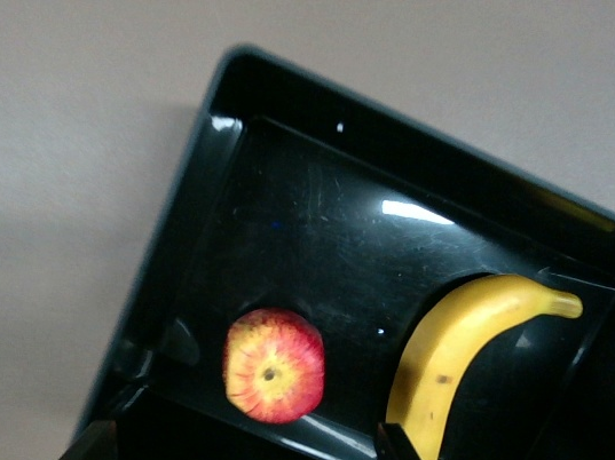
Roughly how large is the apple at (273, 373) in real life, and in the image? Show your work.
True size ≈ 7.2 cm
Edge pixels: (273, 308), (273, 422)
Size in pixels = 422 − 308 = 114 px
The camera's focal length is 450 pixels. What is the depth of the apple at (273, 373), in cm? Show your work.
Distance = focal length × true size ÷ size in pixels = 450 × 7.2 ÷ 114 = 28.4 cm
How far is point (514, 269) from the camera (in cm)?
32.3
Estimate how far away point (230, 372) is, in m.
0.270
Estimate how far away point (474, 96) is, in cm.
30.5
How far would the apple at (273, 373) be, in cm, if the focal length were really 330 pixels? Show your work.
Distance = focal length × true size ÷ size in pixels = 330 × 7.2 ÷ 114 = 20.8 cm
